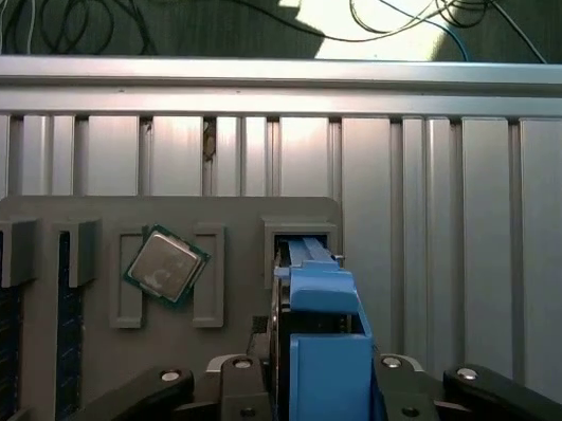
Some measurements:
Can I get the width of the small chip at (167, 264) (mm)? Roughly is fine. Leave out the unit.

36

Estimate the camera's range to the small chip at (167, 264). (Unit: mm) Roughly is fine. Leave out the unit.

240

